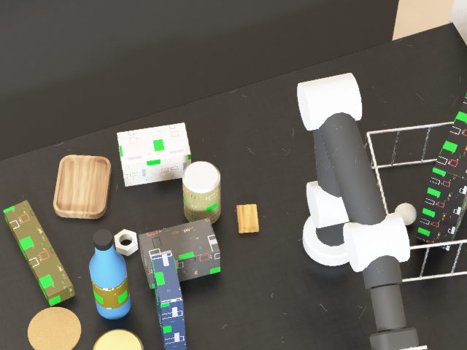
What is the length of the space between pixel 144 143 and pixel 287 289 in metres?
0.368

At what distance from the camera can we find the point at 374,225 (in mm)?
2003

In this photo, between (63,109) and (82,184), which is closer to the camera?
(82,184)

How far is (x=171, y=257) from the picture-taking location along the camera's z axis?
204.8 cm

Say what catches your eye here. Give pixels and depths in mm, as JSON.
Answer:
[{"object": "can", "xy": [201, 192], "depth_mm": 2194}, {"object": "nut", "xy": [126, 236], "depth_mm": 2272}]

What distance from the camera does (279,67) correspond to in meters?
2.894

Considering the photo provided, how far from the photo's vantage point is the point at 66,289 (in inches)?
86.10

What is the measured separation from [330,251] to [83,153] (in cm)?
50.5

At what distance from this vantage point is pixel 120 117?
2.826m

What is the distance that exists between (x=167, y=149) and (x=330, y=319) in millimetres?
422

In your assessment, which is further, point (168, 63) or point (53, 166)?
point (168, 63)

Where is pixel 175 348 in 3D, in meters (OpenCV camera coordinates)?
(-0.098, 0.293, 2.152)

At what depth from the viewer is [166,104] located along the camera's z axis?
285.0 centimetres

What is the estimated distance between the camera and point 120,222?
229.9cm

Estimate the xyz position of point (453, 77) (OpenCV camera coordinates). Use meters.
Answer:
(0.426, -0.189, 2.477)

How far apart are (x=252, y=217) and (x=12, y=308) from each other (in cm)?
44.8

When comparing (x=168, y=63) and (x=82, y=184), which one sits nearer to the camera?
(x=82, y=184)

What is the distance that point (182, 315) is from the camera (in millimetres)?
2053
